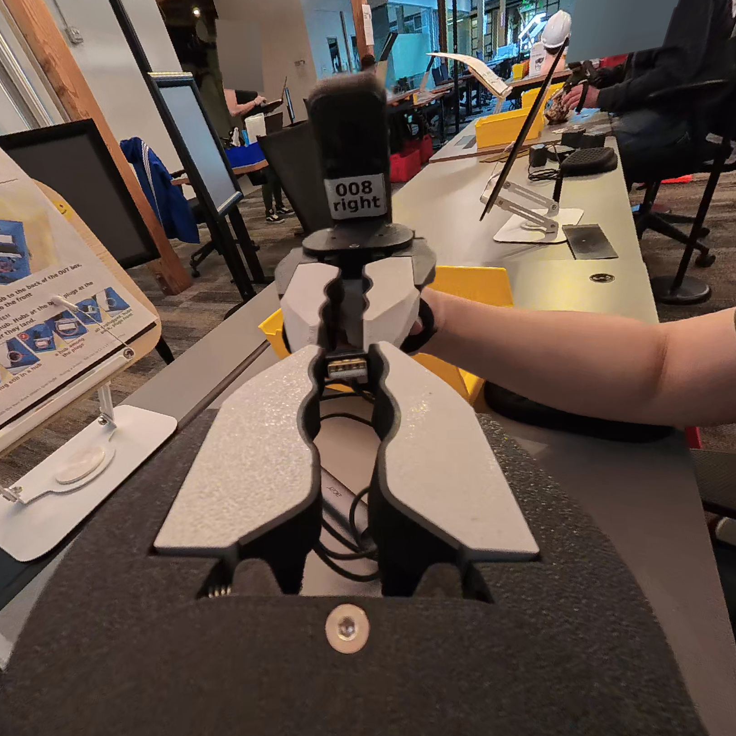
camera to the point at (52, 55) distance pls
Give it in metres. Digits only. 2.10
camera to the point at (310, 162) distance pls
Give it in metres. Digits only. 1.46
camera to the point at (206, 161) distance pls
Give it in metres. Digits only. 0.94
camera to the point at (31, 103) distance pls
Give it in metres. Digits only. 3.28
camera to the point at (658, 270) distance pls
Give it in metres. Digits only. 1.91
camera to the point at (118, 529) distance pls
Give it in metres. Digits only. 0.06
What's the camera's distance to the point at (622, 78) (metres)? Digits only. 1.80
